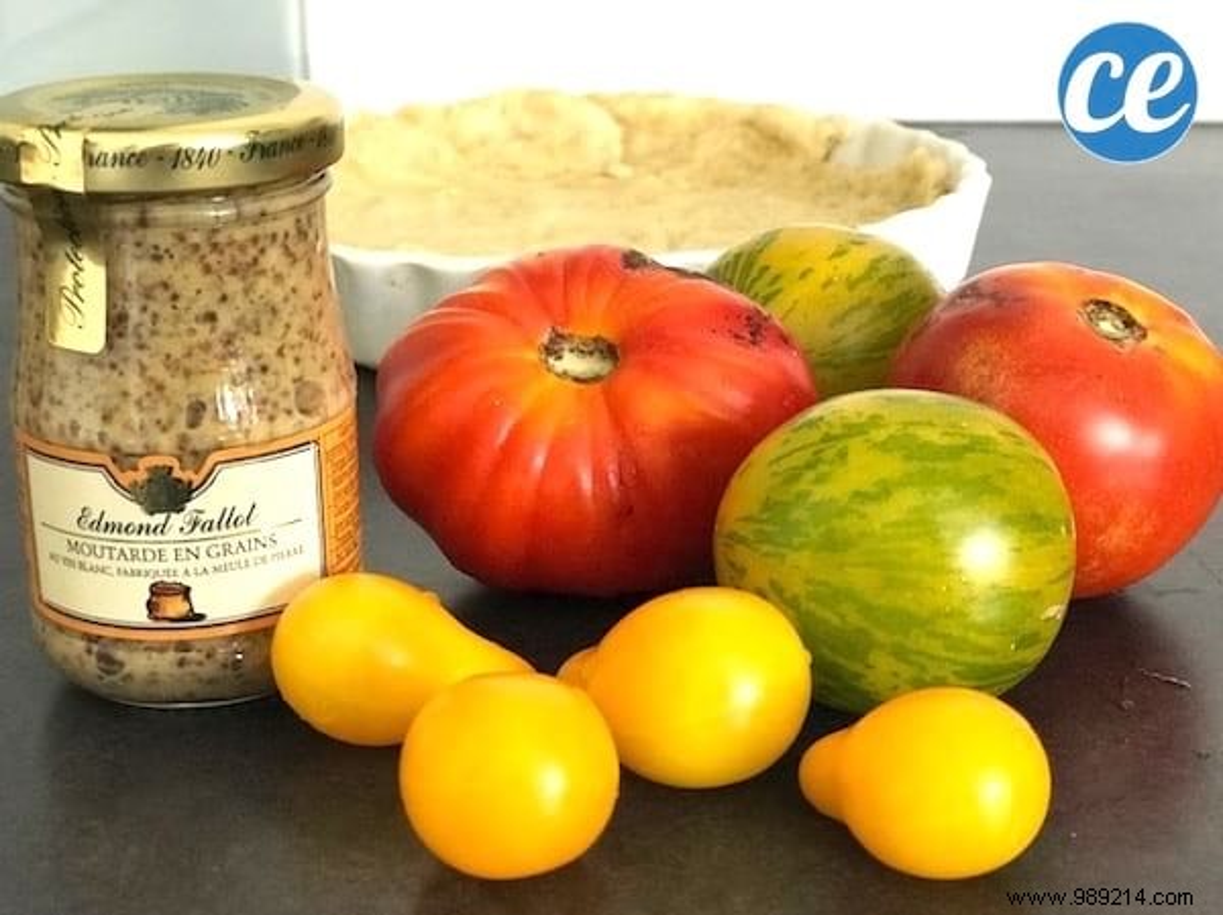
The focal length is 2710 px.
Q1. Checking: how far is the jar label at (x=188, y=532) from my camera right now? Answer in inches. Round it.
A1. That's 19 inches.

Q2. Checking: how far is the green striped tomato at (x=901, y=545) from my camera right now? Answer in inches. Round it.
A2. That's 18 inches.

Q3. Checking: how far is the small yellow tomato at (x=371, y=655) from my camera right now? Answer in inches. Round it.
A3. That's 19 inches.

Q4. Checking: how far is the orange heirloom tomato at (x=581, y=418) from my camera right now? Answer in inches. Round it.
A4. That's 20 inches.

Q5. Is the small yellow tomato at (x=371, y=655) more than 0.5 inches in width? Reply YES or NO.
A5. YES.

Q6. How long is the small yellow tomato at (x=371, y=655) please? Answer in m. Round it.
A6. Probably 0.04 meters.

